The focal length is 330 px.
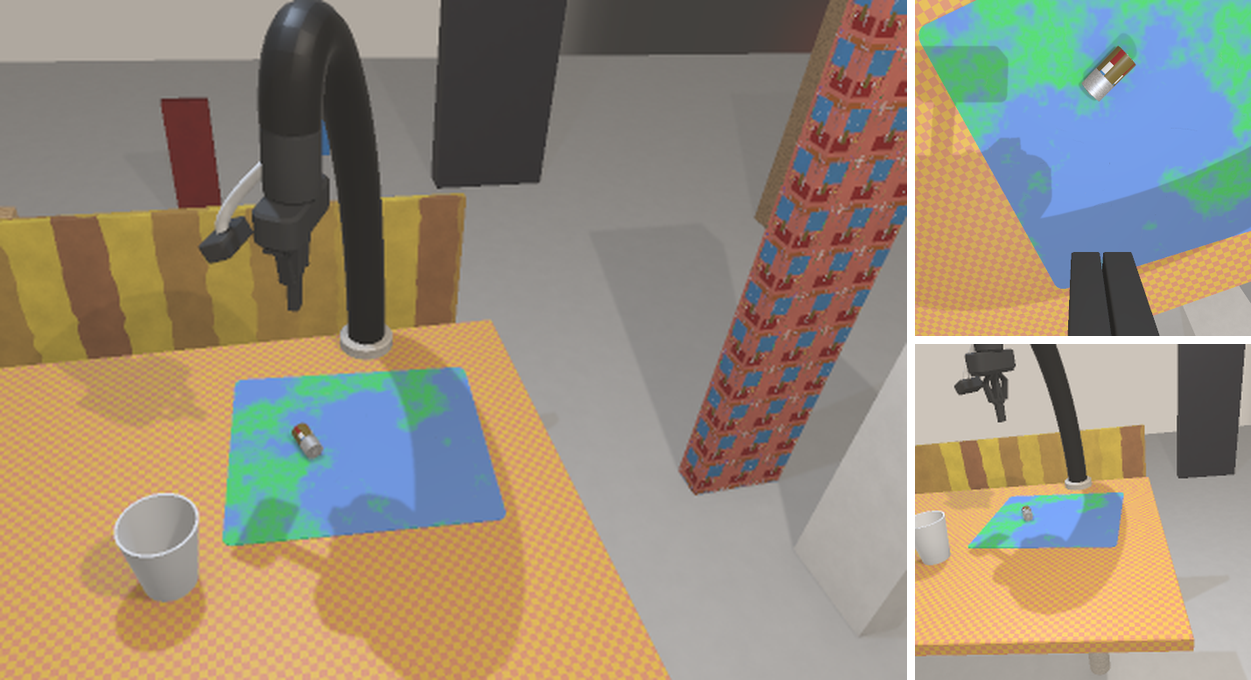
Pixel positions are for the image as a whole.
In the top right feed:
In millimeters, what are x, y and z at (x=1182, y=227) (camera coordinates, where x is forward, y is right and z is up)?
(430, 128, -77)

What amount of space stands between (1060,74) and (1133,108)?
0.09m

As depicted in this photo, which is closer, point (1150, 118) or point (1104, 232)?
point (1150, 118)

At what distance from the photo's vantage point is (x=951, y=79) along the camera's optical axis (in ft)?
1.08

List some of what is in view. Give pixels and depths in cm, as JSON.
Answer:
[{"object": "battery", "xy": [1108, 74], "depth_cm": 31.5}]

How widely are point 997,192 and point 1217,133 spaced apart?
264 mm

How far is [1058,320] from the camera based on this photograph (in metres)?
0.49

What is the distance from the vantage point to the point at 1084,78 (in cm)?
34.0

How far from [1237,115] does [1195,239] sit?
168 mm

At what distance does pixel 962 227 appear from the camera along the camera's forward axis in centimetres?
41.0

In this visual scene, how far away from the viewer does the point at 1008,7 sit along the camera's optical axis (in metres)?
0.31

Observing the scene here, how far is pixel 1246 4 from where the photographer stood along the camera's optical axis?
323 millimetres

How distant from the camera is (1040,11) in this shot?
1.019 feet

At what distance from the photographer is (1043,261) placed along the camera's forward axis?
0.44 m

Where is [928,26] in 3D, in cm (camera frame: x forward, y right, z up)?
(30.8, -15.0, 13.8)

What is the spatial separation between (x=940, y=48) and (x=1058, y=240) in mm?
266
